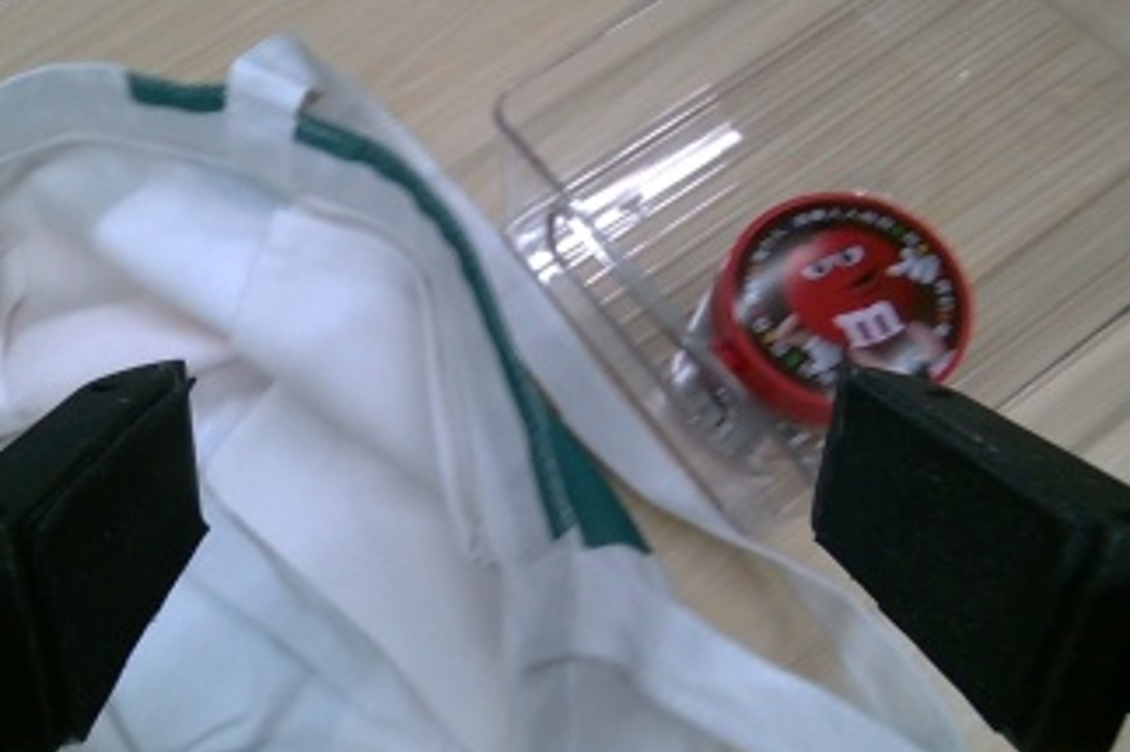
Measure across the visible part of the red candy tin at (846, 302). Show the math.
Real size ~ 6.7 cm
Edges: (752, 397), (925, 224)
Size in the image = sqrt((925 - 752)**2 + (397 - 224)**2) = 245 px
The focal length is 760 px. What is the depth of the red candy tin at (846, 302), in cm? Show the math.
Depth = focal length * real size / size in the image = 760 * 6.7 / 245 = 20.8 cm
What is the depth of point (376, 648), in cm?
25.1
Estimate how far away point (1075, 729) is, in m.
0.068
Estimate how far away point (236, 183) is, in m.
0.250
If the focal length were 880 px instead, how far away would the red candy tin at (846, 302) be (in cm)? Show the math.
Depth = focal length * real size / size in the image = 880 * 6.7 / 245 = 24.1 cm
